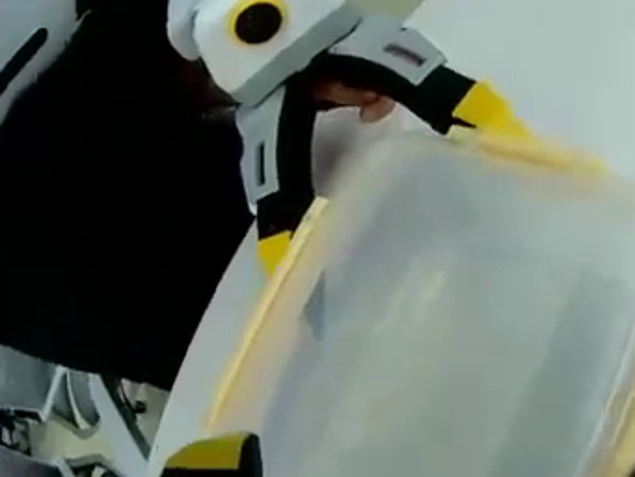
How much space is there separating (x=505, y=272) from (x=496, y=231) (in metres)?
0.026

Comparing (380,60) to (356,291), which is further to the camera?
(356,291)

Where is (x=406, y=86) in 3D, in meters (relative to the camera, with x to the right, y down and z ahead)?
(0.039, -0.073, 0.176)

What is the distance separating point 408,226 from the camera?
234 mm

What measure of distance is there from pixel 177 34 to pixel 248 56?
48mm

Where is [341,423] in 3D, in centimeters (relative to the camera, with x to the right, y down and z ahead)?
(0.9, 10.1, 19.9)

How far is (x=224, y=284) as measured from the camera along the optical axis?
306 mm

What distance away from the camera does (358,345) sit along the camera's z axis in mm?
215

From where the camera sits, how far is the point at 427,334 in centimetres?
19.6

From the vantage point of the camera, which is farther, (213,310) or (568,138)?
(213,310)

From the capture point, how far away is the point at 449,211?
0.223 meters

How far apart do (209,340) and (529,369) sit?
8.90 inches

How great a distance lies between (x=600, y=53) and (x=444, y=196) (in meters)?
0.181

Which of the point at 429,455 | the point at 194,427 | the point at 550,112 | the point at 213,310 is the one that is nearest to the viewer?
the point at 429,455

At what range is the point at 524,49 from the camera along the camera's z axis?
26.2 centimetres

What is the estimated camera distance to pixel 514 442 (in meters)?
0.146

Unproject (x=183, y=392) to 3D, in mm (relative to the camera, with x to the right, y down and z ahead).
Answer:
(-113, 114, 282)

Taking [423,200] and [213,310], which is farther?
[213,310]

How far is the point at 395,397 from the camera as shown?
0.189m

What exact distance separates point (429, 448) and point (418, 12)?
407 millimetres

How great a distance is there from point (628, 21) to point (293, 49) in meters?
0.287

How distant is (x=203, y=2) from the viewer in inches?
6.73

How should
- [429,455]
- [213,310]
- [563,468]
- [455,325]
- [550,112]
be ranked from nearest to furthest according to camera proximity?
[563,468] < [429,455] < [455,325] < [550,112] < [213,310]
